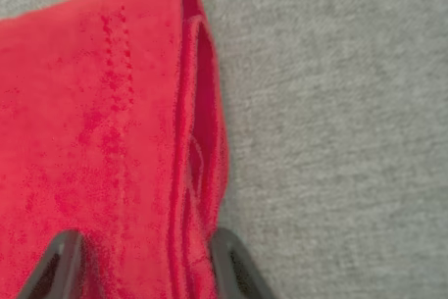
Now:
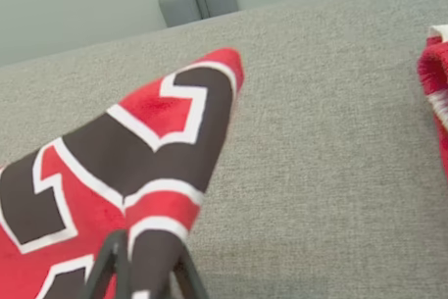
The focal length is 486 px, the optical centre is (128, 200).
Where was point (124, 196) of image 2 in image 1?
moved
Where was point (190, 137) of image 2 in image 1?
moved
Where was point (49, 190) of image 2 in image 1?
moved
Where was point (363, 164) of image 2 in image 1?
out of view
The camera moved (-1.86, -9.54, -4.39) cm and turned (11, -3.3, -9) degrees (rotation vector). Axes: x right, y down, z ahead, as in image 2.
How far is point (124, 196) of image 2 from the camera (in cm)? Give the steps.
Match in image 1: it moved, so can't triangulate
Depth ≈ 10.4 cm
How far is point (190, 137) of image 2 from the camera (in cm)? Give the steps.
Match in image 1: it moved, so can't triangulate
Depth ≈ 9.8 cm
